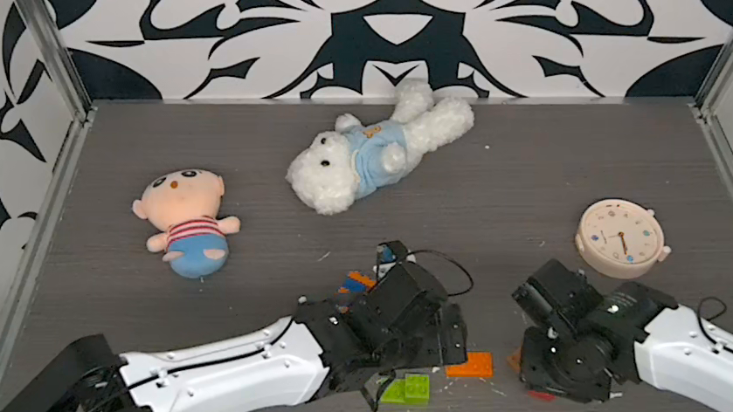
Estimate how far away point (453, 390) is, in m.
0.892
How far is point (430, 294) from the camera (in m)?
0.647
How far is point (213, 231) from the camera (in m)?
0.980
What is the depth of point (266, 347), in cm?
54.4
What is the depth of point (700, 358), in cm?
54.0
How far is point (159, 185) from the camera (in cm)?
99.3
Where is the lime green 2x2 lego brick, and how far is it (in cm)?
(415, 385), 86.8 cm
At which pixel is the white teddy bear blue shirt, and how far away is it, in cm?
(340, 165), 102.4 cm
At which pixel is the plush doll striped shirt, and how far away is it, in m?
(188, 202), 0.990 m
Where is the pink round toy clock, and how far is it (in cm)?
(614, 234), 102.4 cm
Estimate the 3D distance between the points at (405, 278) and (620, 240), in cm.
50.9
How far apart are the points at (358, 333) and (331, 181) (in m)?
0.410
